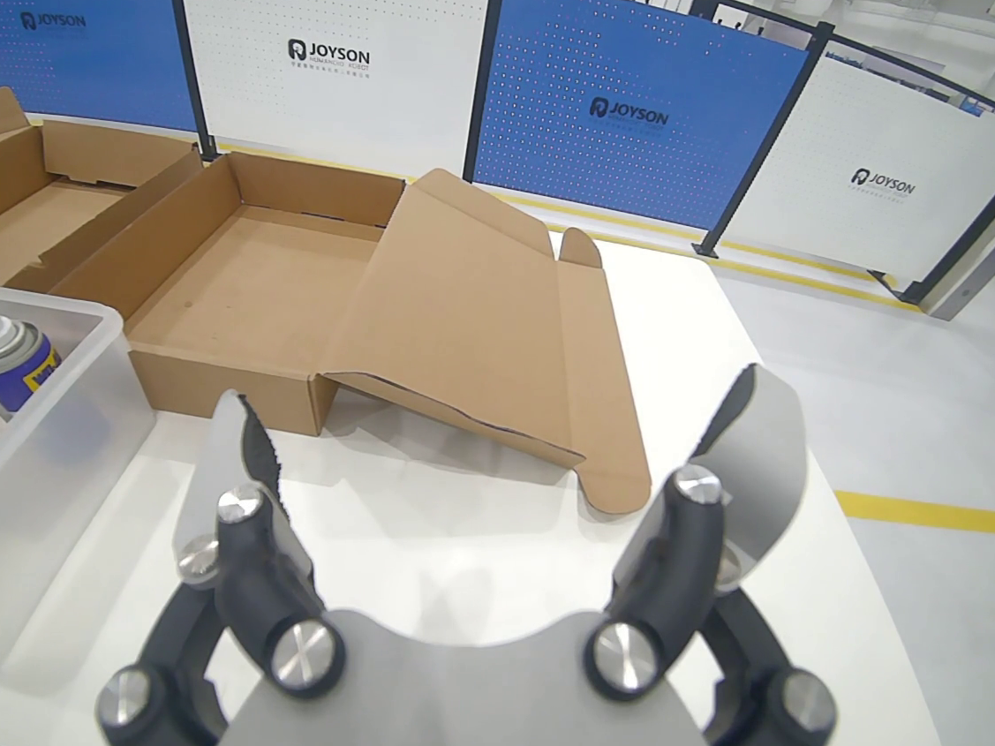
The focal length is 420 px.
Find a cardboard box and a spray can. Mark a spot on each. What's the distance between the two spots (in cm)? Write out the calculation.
Cardboard box: pixel (280, 281), depth ~ 43.3 cm
Spray can: pixel (20, 349), depth ~ 23.6 cm
Difference across the image ~ 10.9 cm
Depth difference = 43.3 - 23.6 = 19.7 cm
Distance = sqrt(difference across the image**2 + depth difference**2) = sqrt(10.9**2 + 19.7**2) = 22.5 cm
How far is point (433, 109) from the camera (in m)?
2.15
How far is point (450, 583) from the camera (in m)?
0.26
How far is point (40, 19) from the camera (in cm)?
190.9
